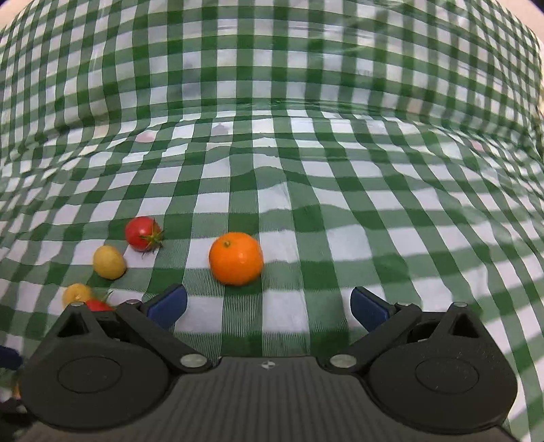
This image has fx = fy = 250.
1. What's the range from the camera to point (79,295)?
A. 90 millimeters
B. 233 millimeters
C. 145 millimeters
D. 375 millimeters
C.
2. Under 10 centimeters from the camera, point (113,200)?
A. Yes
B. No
B.
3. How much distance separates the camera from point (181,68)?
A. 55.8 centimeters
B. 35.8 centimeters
B.
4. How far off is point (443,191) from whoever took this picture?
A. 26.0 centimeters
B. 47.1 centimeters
A.
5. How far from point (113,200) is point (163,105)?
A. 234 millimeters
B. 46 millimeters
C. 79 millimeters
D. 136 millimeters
A.
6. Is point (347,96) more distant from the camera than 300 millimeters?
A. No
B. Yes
B.
